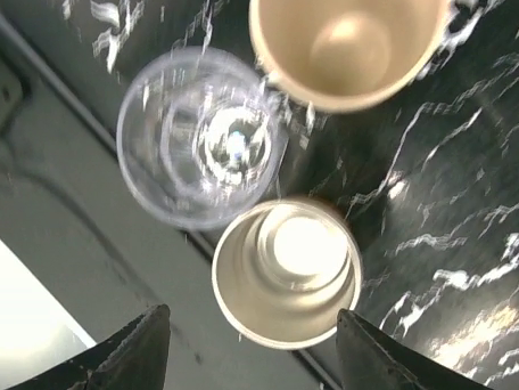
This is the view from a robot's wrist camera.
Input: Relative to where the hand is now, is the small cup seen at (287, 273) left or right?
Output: Right.
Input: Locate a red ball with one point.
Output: I can't tell, because I don't see any red ball.
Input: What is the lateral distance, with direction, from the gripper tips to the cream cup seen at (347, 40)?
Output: 2.3 in right.
